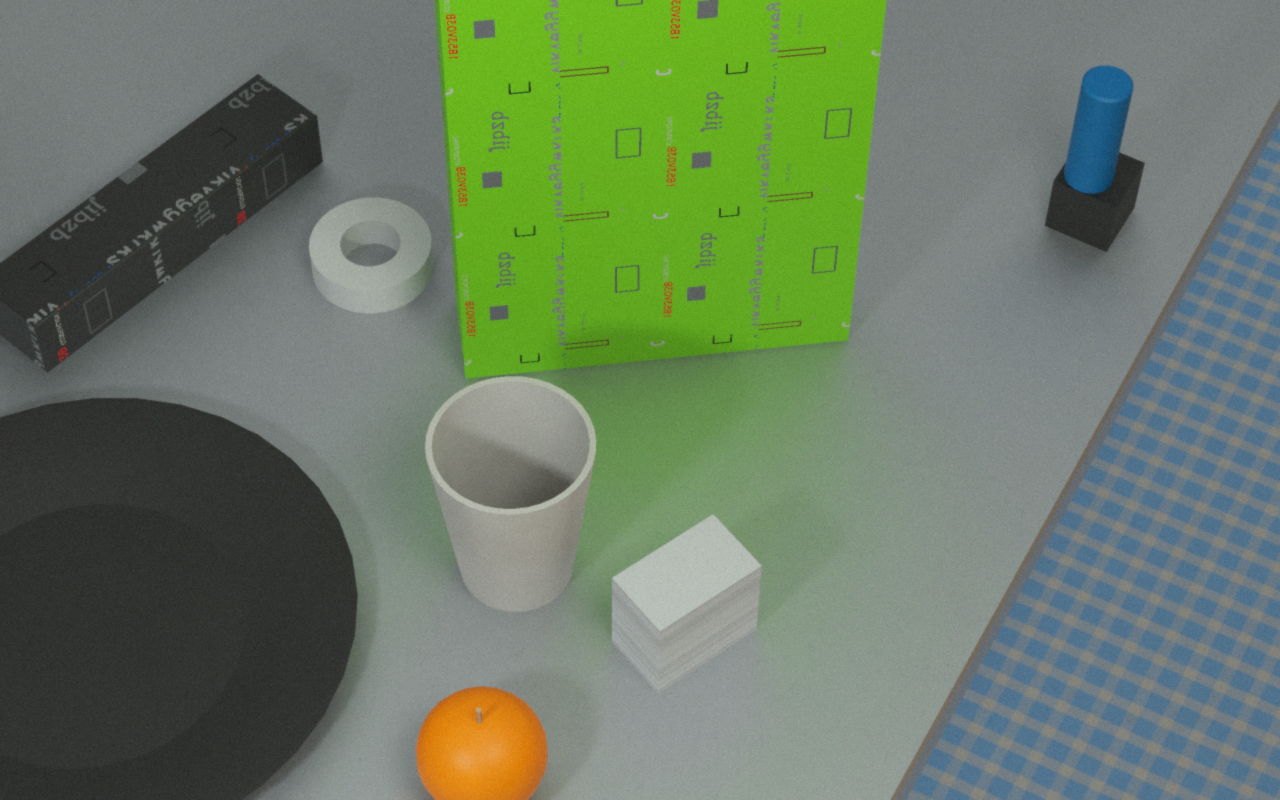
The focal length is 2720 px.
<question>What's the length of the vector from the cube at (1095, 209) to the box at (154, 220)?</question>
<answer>0.50 metres</answer>
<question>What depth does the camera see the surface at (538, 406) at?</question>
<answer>1.29 metres</answer>
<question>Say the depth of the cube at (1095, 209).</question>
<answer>1.45 metres</answer>
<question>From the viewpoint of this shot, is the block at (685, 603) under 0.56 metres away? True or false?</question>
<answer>false</answer>
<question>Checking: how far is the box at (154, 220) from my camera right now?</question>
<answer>1.42 metres</answer>
